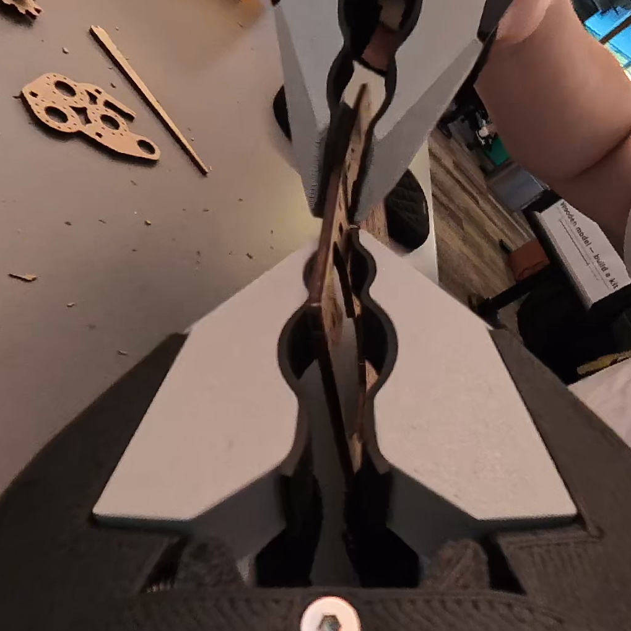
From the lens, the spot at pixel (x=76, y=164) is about 227 millimeters away.
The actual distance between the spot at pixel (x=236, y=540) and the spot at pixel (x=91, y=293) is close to 153 millimeters.
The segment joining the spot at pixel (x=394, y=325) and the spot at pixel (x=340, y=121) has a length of 79 millimeters.
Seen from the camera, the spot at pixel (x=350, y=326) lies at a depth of 328 millimeters.
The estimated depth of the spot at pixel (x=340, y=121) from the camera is 147 millimeters.
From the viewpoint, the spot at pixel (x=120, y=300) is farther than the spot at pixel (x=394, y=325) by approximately 110 millimeters.
